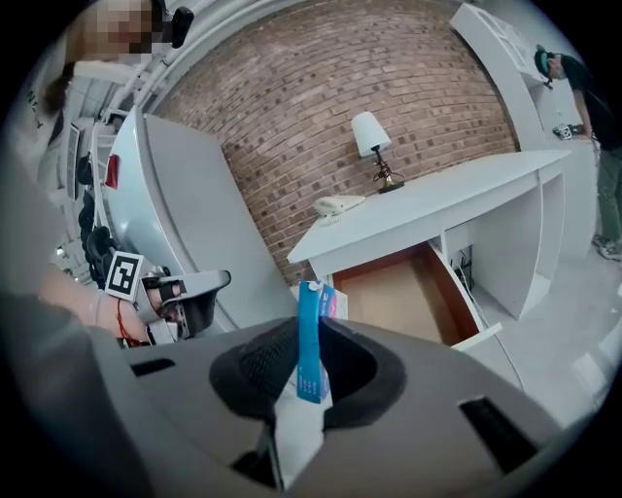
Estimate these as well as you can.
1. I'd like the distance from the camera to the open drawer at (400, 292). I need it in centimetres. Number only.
37.0
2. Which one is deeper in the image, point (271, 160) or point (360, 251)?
point (271, 160)
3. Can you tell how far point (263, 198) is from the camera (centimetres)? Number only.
86.2
